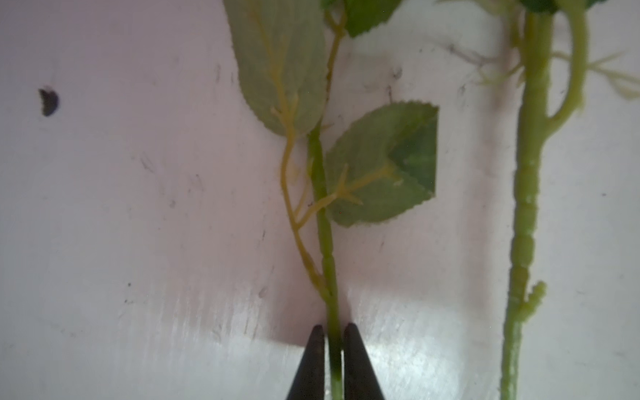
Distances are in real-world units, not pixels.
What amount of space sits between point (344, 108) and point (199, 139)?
5.1 cm

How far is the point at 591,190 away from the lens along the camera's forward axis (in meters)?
0.083

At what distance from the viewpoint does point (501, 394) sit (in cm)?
9.7

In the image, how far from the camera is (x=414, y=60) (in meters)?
0.080

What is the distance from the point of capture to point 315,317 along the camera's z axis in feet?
0.316

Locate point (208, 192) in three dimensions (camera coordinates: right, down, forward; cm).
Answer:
(-3.9, -0.3, 8.9)

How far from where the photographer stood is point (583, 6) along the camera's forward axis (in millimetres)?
66

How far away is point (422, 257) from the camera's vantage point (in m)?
0.091

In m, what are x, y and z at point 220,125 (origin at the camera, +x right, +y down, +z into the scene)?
(-0.034, -0.024, 0.086)

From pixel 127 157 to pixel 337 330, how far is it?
0.317ft

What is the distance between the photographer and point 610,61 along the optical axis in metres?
0.076

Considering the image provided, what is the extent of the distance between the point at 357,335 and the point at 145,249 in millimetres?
83

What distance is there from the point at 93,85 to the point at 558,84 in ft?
0.508

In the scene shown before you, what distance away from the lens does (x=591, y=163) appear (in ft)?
0.266

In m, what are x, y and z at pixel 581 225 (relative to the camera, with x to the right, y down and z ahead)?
(0.097, 0.009, 0.085)

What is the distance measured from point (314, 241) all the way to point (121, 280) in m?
0.074

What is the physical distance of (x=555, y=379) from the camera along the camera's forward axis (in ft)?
0.313
